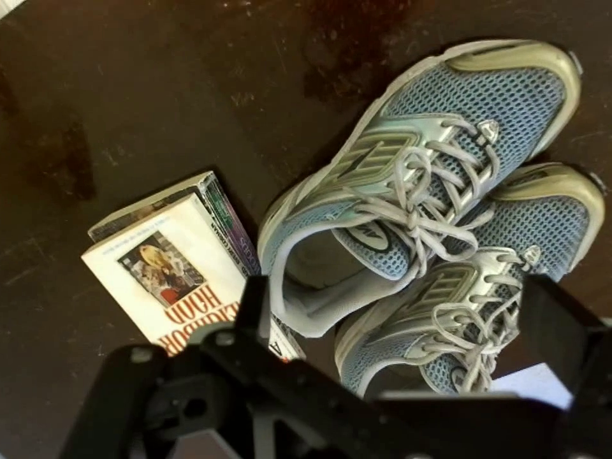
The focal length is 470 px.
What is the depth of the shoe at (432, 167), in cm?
29.3
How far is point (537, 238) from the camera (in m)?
0.332
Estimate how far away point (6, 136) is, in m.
0.385
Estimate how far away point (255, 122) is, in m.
0.367
